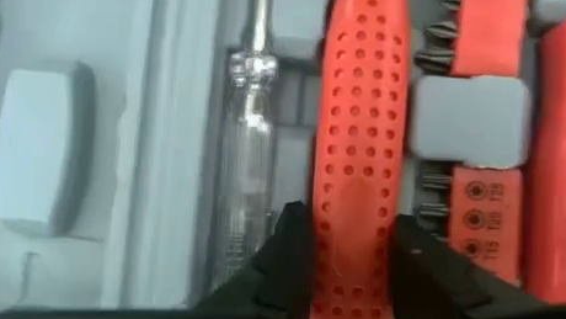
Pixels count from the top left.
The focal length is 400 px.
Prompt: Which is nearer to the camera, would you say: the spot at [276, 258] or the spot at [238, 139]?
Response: The spot at [276, 258] is closer.

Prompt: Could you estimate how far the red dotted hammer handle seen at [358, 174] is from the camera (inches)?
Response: It's about 3.9 inches away.

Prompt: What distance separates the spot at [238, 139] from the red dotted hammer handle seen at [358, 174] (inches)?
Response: 1.4 inches

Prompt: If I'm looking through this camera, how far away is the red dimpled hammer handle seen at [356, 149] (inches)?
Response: Estimated at 4.0 inches.

